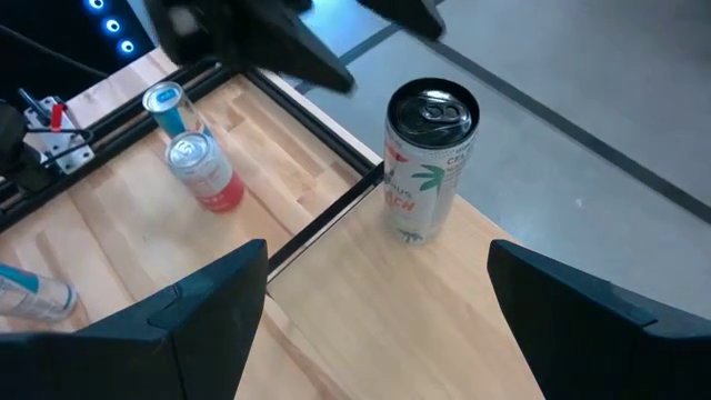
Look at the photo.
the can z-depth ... 214 millimeters
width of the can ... 50 millimeters
